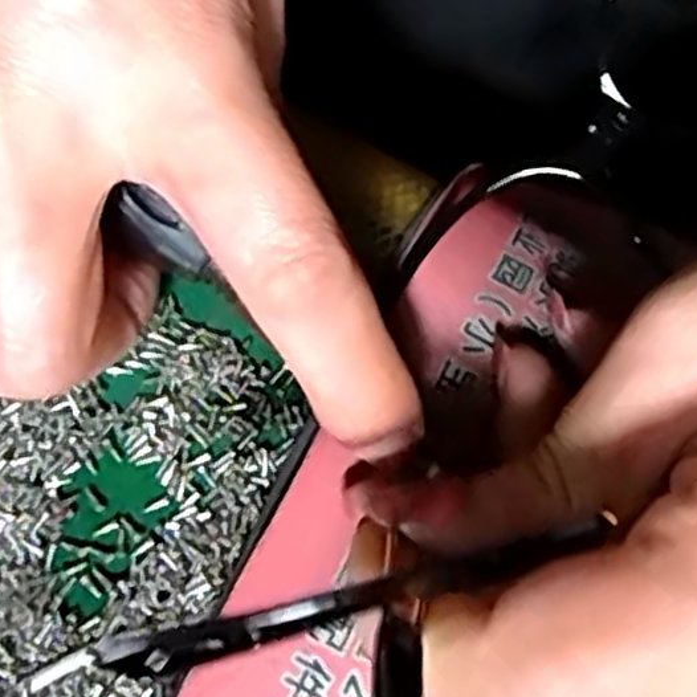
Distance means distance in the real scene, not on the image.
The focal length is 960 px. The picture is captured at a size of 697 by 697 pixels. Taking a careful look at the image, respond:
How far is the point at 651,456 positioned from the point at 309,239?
0.210 ft

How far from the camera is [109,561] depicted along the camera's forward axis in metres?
0.193

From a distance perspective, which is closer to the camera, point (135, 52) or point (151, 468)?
point (135, 52)

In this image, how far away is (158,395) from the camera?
0.198 meters

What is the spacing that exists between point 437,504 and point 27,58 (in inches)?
3.69

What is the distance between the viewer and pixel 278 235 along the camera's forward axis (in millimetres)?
143

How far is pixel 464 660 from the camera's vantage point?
0.127 metres

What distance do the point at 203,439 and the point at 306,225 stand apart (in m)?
0.069

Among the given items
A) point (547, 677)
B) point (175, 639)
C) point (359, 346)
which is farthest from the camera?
point (175, 639)

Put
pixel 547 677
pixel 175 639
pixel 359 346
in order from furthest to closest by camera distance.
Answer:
pixel 175 639
pixel 359 346
pixel 547 677

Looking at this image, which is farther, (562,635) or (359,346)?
(359,346)

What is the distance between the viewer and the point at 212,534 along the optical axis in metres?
0.192

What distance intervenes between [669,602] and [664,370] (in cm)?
4.3

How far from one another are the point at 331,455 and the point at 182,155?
0.075m

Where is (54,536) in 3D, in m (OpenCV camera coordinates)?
(-0.057, 0.036, 0.193)

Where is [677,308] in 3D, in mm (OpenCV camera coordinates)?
(52, -7, 150)

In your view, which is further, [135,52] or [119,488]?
[119,488]

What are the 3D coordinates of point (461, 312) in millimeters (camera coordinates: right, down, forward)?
(23, -8, 195)

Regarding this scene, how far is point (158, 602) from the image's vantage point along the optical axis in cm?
19.0

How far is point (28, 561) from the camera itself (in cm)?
19.3

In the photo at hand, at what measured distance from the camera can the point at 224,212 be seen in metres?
0.143

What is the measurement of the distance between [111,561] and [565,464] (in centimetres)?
9.1

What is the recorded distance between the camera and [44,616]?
0.190 m
